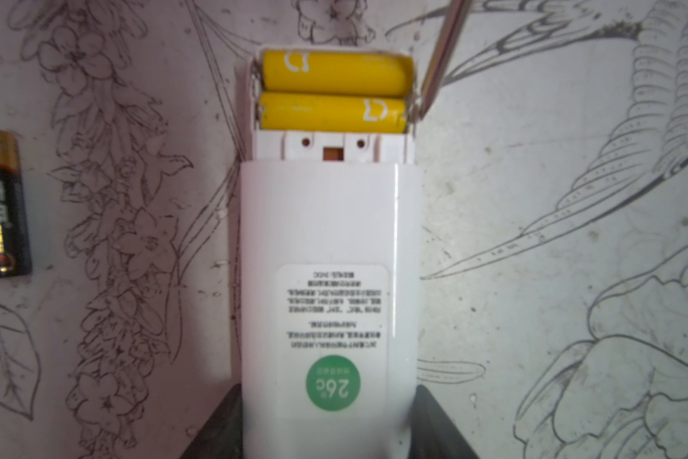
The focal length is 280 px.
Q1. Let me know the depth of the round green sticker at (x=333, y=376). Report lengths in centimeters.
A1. 7.9 cm

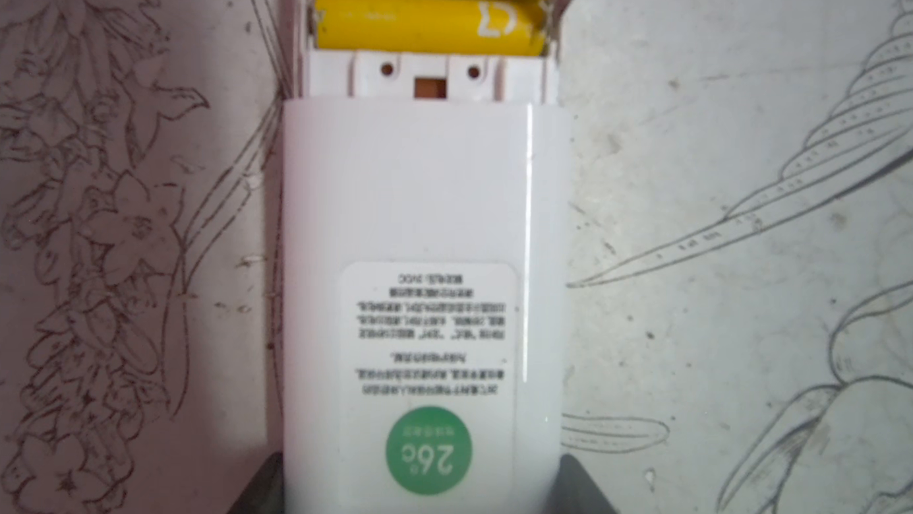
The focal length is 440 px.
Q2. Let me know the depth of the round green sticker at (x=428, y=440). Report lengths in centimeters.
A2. 7.9 cm

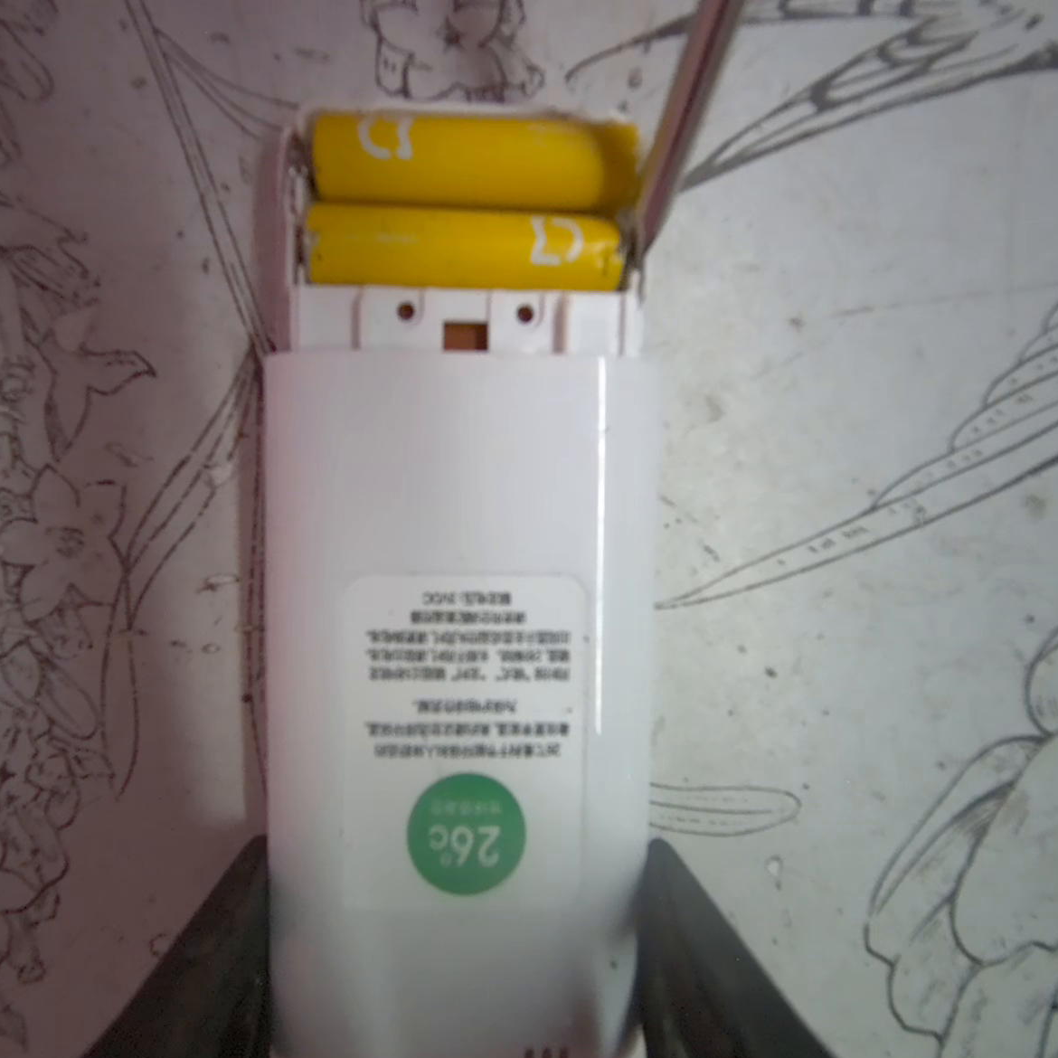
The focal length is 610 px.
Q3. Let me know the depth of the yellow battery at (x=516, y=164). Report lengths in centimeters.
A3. 8.0 cm

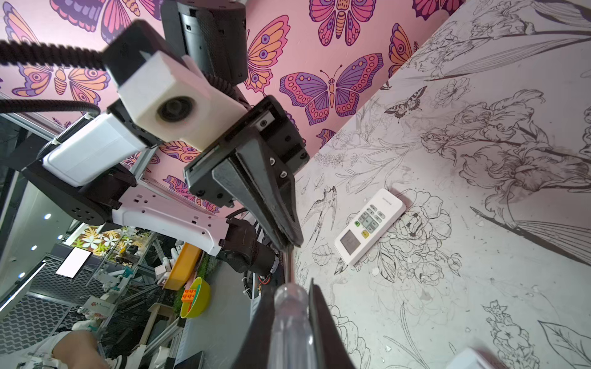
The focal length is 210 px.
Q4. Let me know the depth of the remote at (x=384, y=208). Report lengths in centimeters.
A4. 33.9 cm

